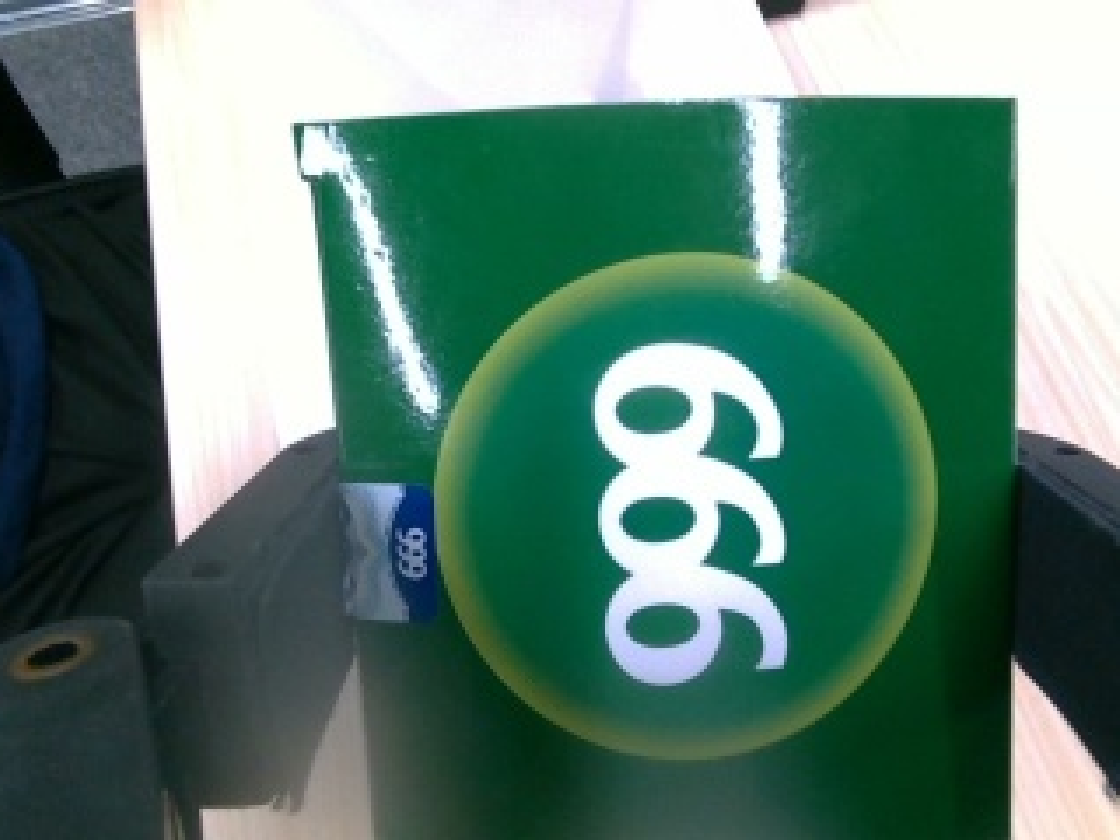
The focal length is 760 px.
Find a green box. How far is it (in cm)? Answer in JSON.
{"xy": [670, 299], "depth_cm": 7.9}
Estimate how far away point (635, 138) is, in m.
0.08
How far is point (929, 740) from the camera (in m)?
0.09
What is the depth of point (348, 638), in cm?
8.7
